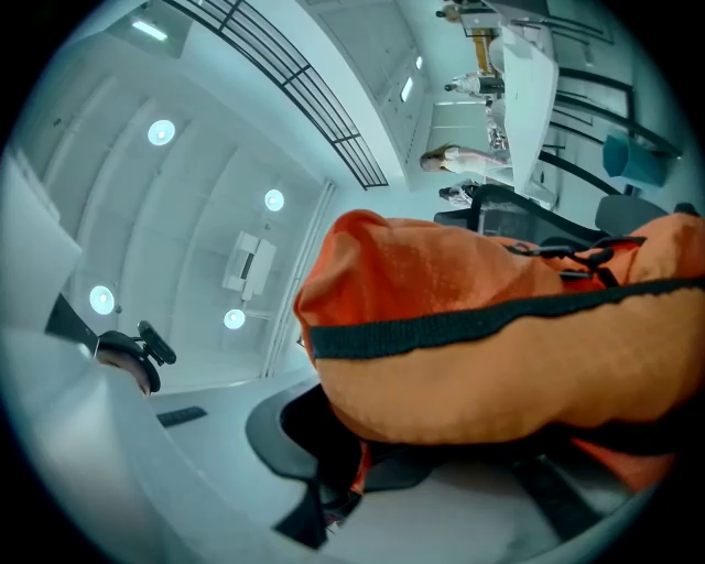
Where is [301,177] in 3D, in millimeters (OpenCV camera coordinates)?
(-1579, -3113, 4552)

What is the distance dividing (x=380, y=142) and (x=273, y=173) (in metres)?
3.509

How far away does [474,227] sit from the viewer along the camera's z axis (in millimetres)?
515

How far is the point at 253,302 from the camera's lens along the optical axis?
4.595m

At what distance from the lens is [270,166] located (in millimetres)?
4189

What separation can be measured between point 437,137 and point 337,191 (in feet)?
11.578

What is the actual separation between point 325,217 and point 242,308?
3540 mm

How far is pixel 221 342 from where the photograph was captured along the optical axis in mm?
4172

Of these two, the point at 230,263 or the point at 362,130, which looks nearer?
the point at 362,130

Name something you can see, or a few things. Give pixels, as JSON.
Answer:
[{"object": "black webbing band", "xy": [473, 325]}]

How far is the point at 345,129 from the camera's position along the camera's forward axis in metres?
2.579

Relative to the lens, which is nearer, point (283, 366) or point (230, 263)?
point (230, 263)

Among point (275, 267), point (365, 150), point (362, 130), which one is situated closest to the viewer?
point (362, 130)

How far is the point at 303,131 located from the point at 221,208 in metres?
2.837

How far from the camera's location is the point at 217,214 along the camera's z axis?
11.497ft

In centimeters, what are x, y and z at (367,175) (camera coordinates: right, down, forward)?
(37.5, -261.5, 381.4)

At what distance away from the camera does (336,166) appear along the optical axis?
151.07 inches

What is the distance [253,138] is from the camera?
3.080 metres
